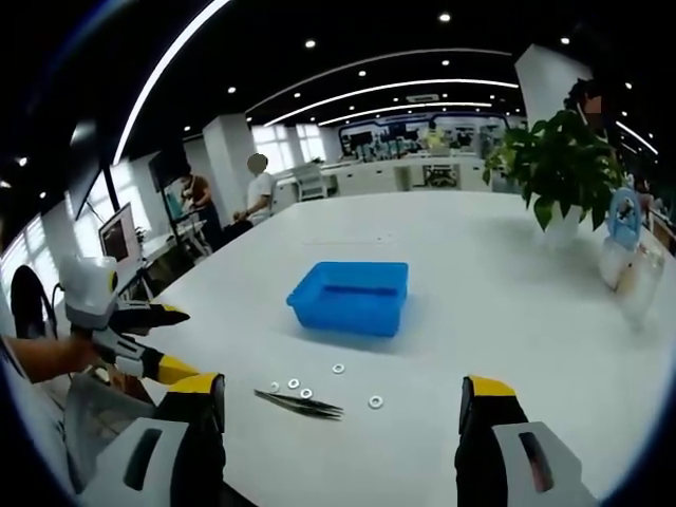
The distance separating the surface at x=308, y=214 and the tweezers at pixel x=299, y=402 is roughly 84.1 centimeters.
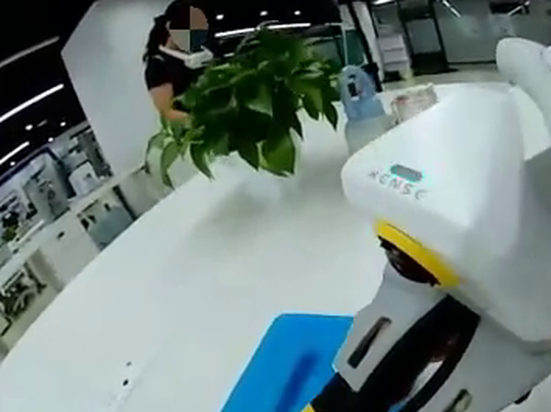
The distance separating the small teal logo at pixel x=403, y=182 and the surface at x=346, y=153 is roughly 73.1 centimeters.
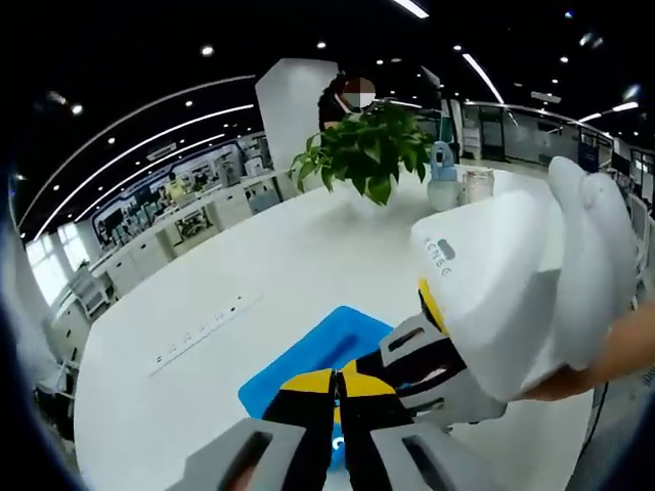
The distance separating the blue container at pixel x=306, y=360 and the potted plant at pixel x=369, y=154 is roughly 39.8 centimeters.
